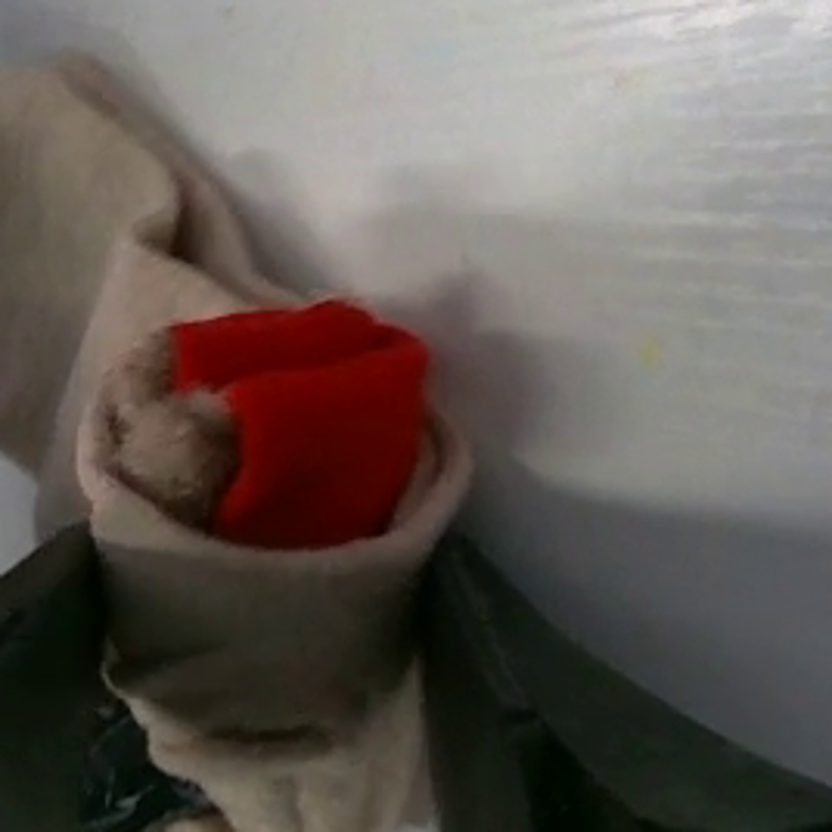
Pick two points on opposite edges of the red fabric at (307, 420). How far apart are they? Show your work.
Physical size ≈ 2.6 cm
Edges: (294, 313), (323, 544)
Apparent size = sqrt((323 - 294)^2 + (544 - 313)^2) = 233 px
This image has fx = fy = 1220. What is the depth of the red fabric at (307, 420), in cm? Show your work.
Depth = focal length * physical size / apparent size = 1220 * 2.6 / 233 = 13.6 cm
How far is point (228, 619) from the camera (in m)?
0.133
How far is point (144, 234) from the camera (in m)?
0.164
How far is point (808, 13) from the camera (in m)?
0.097
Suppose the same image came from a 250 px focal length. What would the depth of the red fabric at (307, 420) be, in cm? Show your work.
Depth = focal length * physical size / apparent size = 250 * 2.6 / 233 = 2.8 cm
